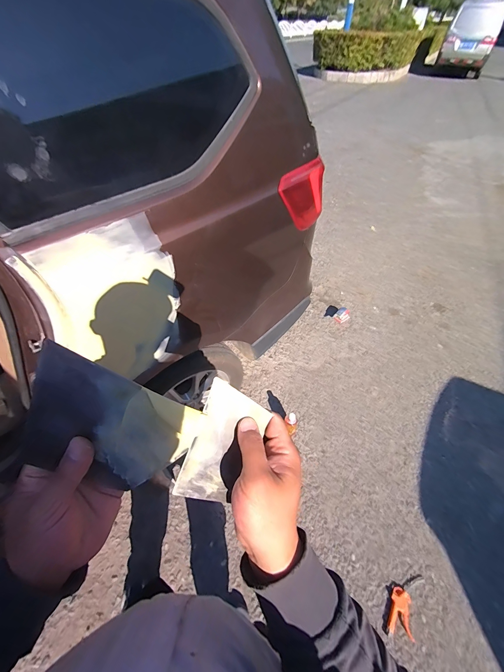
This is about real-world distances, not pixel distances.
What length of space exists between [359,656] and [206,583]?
116.8cm

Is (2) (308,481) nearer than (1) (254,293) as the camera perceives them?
No

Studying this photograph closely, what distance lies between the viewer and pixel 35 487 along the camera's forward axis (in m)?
0.232

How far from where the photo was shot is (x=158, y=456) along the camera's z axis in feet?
0.927

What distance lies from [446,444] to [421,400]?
0.266 metres

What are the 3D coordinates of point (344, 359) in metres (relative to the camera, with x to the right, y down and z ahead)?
(0.614, 0.154, 1.900)

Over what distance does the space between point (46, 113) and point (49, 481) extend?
88.1 centimetres

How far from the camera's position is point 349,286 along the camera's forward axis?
2.388m

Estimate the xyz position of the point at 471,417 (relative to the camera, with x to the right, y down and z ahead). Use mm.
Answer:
(1254, 465, 1631)

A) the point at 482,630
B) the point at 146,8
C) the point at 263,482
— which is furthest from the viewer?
the point at 482,630

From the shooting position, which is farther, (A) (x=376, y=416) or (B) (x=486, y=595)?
(A) (x=376, y=416)

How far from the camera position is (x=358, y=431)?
60.97 inches

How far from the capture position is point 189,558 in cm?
118.4

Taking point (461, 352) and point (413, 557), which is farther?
point (461, 352)

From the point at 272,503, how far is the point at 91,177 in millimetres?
749

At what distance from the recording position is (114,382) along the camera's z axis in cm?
22.9

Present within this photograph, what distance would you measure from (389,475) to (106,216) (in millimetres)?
1587

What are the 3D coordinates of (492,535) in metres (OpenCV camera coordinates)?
(1.026, 0.850, 1.220)

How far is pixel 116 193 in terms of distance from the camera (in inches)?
26.71

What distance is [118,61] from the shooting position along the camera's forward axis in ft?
2.369

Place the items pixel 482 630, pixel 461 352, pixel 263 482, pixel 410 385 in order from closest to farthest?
pixel 263 482
pixel 482 630
pixel 410 385
pixel 461 352

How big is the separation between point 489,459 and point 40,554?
191.8 cm

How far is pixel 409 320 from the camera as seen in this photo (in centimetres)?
214.8
